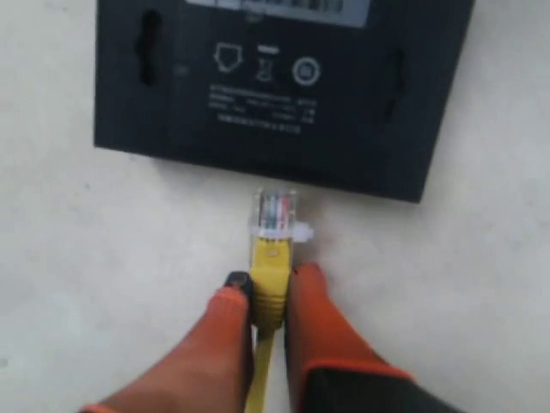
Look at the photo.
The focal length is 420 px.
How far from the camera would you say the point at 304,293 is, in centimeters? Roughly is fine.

10 cm

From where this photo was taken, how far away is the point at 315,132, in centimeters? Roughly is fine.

11 cm

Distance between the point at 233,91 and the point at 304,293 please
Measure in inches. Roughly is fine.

2 in

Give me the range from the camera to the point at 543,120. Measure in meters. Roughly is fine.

0.12 m

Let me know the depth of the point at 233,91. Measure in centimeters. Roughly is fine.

10 cm

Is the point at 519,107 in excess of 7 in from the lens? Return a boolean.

False

